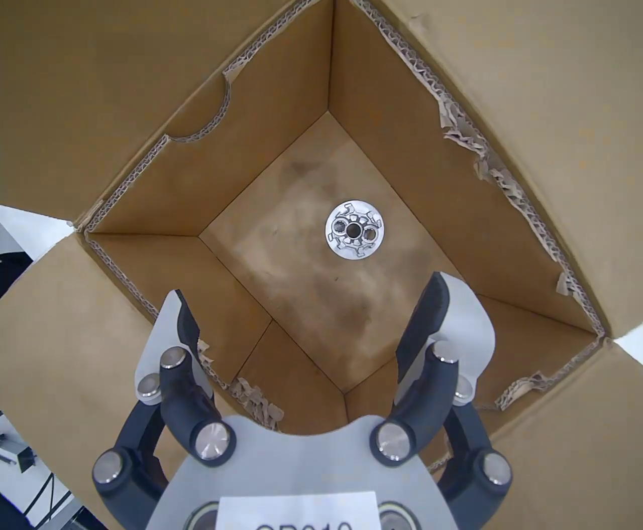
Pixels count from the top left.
**Give an estimate of the distance between the metal disc @ (354,230) and the cardboard box @ (151,164).**
20.9 cm

**Please tell me the depth of the metal disc @ (354,230) as seen from the camera.**
29.4 cm

**What's the camera depth reading for point (398,57)?**
13.6 cm

**What distance separates the cardboard box @ (151,164) from the camera?**
15.4 cm

**Depth reading at point (289,45)?**
15.1 cm

**Point (469,440) and point (354,384): distance?**
27.3 cm

**From the camera, how far is point (563,151)?**
12.9 cm

**What's the spatial distance between point (68,252) and point (398,57)?**
24.3 cm

